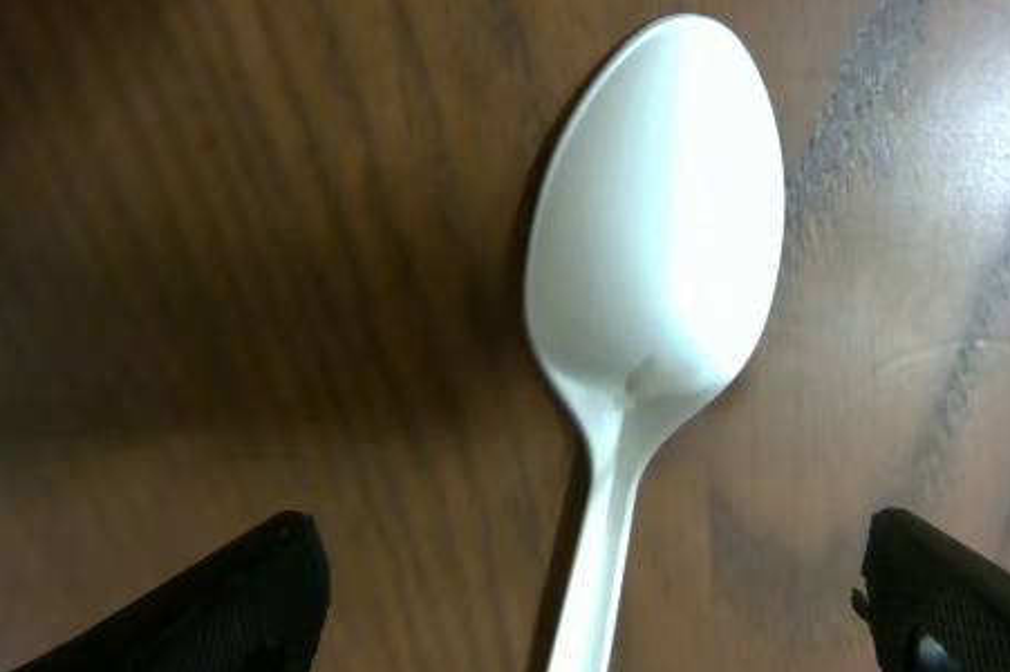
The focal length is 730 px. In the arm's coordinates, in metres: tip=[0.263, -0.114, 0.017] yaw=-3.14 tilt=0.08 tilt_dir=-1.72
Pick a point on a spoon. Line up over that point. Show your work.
Spoon: pixel (657, 234)
Spot straight below the gripper: (580, 456)
Gap right in the image ≈ 0.011 m
Gap up in the image ≈ 0.039 m
Image right, in the arm's axes = (cos(yaw), sin(yaw)) = (cos(-3.14), sin(-3.14)) = (-1.000, -0.002)
Image up, in the arm's axes = (-sin(yaw), cos(yaw)) = (0.002, -1.000)
Move = gap right * image right + gap up * image up = 0.011 * (-1.000, -0.002) + 0.039 * (0.002, -1.000) = (-0.011, -0.039) m
New position = tip + move = (0.263, -0.114) + (-0.011, -0.039) = (0.252, -0.153) m
Length of the move = sqrt((-0.011)^2 + (-0.039)^2) = 0.041 m
Lined up to begin with (within 0.02 m)? 0.041 >= 0.02, so no
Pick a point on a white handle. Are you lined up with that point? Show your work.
White handle: pixel (581, 652)
Spot straight below the gripper: (580, 456)
Gap right in the image ≈ 0.001 m
Gap up in the image ≈ -0.045 m
Image right, in the arm's axes = (cos(yaw), sin(yaw)) = (cos(-3.14), sin(-3.14)) = (-1.000, -0.002)
Image up, in the arm's axes = (-sin(yaw), cos(yaw)) = (0.002, -1.000)
Move = gap right * image right + gap up * image up = 0.001 * (-1.000, -0.002) + (-0.045) * (0.002, -1.000) = (-0.001, 0.045) m
New position = tip + move = (0.263, -0.114) + (-0.001, 0.045) = (0.262, -0.069) m
Length of the move = sqrt((-0.001)^2 + 0.045^2) = 0.045 m
Lined up (within 0.02 m)? 0.045 >= 0.02, so no
